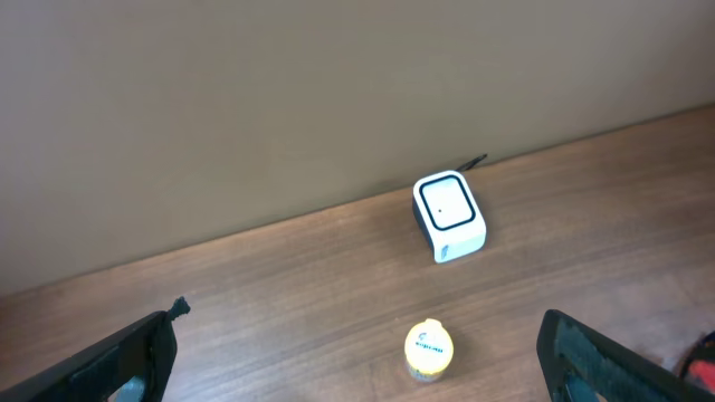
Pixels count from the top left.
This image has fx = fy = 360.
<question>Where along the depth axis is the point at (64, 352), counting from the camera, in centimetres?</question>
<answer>58.4</answer>
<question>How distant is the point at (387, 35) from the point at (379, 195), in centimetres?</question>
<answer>31.1</answer>
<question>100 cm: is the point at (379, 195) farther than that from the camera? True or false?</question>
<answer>false</answer>
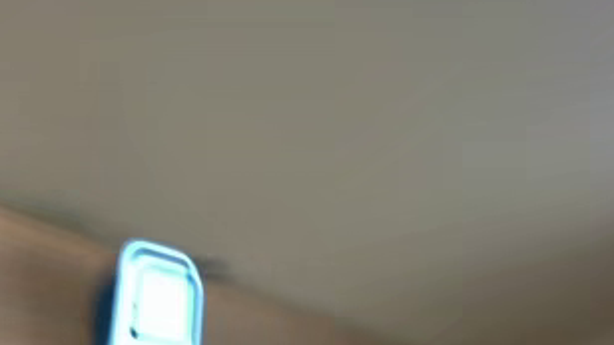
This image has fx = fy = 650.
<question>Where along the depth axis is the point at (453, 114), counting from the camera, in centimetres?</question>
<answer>66.4</answer>
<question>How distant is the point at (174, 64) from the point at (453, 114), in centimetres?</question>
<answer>28.3</answer>
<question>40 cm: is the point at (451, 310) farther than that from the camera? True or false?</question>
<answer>true</answer>
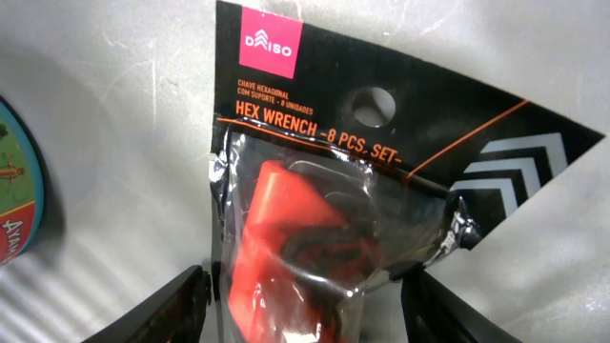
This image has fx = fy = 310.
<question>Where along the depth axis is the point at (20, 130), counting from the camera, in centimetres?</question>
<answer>9.0</answer>
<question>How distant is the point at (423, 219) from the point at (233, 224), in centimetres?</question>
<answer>5.0</answer>
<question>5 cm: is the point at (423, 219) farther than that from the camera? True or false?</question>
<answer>true</answer>
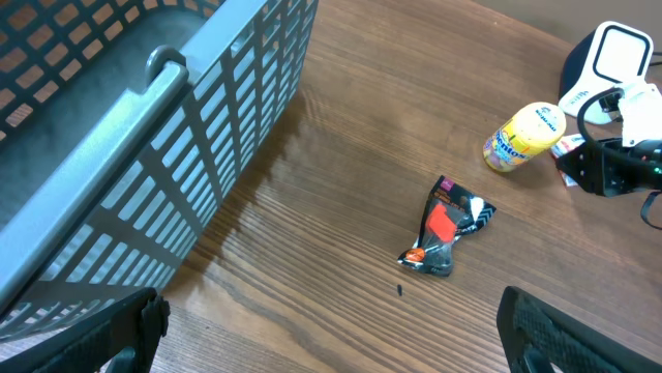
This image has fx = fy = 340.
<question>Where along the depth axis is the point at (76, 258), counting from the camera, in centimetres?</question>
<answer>15.5</answer>
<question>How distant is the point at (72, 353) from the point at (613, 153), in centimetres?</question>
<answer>49.3</answer>
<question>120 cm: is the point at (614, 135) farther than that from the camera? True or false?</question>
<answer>false</answer>
